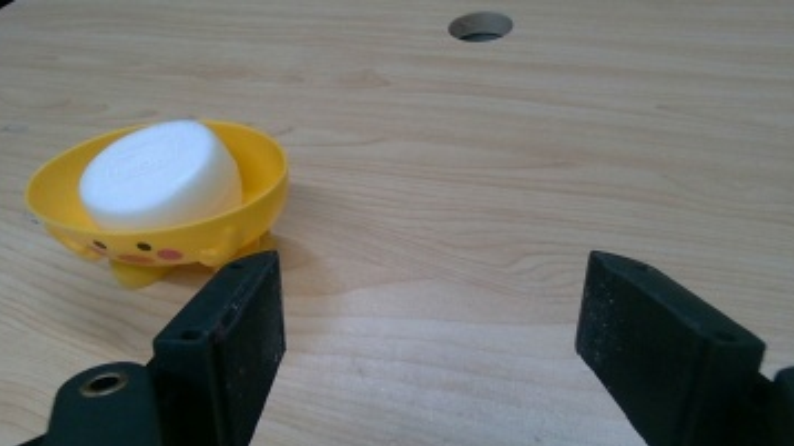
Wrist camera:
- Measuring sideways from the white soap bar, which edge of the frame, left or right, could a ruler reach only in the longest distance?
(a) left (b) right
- b
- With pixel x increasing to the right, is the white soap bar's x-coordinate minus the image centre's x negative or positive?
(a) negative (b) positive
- a
